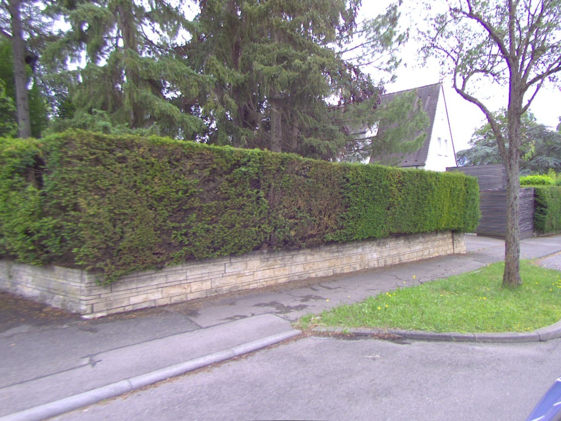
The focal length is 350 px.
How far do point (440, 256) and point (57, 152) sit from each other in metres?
9.67

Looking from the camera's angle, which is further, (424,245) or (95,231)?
(424,245)

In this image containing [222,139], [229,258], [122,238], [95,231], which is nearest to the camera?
[95,231]

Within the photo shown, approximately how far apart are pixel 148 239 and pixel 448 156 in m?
28.9

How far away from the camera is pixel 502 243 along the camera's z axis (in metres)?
14.0

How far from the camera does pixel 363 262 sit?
8117 millimetres

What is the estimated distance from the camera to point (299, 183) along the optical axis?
634 cm

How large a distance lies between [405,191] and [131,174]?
20.8 ft

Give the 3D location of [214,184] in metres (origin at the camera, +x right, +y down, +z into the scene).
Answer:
(-1.01, -0.38, 5.36)

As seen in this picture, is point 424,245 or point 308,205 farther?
point 424,245

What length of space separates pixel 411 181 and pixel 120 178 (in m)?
6.72

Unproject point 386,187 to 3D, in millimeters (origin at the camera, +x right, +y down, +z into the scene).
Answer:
(2453, -514, 7936)

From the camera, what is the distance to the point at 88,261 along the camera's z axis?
4.33m

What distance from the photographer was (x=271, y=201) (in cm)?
597

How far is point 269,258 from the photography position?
633 centimetres

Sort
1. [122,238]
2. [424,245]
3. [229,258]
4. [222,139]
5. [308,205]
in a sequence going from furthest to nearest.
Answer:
1. [424,245]
2. [222,139]
3. [308,205]
4. [229,258]
5. [122,238]

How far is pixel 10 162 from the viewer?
448cm

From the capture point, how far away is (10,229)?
4.81 metres

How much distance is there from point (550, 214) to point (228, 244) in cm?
1839

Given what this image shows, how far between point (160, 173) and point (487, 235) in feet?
52.7

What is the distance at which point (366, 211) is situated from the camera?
757 cm

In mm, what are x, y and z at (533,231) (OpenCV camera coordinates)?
(12503, 1017, 16917)

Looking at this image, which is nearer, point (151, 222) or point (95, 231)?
point (95, 231)
